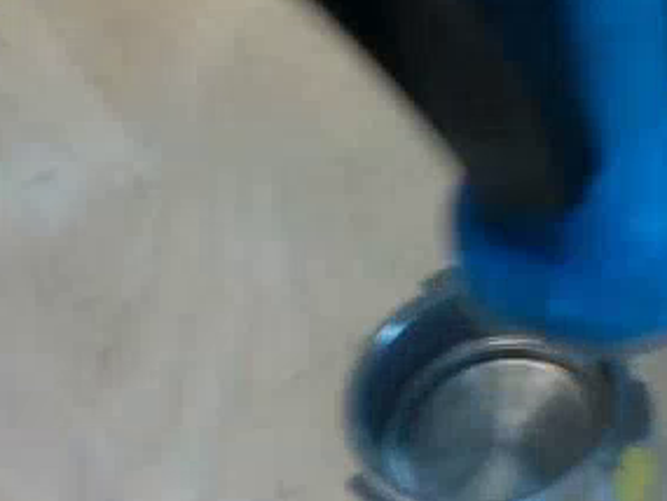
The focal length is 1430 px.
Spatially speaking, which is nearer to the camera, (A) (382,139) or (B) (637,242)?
(B) (637,242)

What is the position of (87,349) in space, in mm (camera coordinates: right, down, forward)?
(-60, 24, 352)

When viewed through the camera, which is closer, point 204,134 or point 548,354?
point 548,354

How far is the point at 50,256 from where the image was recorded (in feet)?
1.216

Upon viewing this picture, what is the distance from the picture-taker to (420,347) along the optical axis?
30.4cm

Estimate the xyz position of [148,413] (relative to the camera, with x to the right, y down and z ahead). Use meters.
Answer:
(-0.044, 0.038, 0.338)

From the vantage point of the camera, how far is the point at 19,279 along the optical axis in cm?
36.8

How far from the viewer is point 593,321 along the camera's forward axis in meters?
0.224

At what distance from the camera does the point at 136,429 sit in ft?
1.102

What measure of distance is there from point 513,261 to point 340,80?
173mm

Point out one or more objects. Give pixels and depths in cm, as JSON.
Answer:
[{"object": "tamper", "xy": [607, 237], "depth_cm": 22.0}, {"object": "holder", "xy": [490, 436], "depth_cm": 30.2}]

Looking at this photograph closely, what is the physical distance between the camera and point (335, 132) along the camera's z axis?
15.08 inches

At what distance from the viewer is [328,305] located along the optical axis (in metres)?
0.350

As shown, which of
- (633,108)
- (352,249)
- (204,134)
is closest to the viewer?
(633,108)

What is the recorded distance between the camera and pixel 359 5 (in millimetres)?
203

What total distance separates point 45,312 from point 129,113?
0.217 feet

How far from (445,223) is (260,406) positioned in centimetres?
6.8

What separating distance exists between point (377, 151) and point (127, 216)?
0.067m
